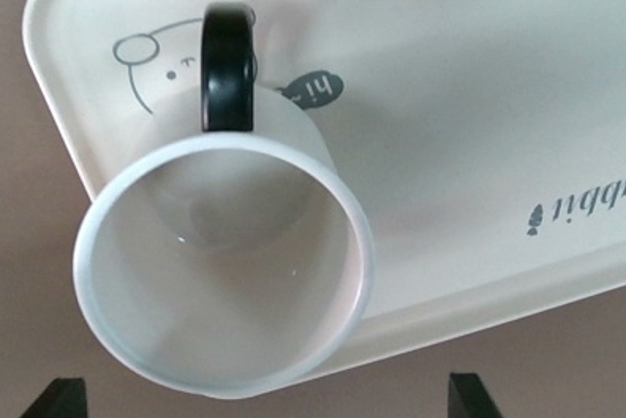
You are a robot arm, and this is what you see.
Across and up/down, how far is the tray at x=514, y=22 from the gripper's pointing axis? right by 99 mm, then up by 111 mm
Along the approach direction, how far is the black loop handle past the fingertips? 29 mm
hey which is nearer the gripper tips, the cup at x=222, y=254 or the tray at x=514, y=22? the cup
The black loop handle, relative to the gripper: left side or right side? left
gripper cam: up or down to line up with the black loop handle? up
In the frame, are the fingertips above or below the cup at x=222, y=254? below
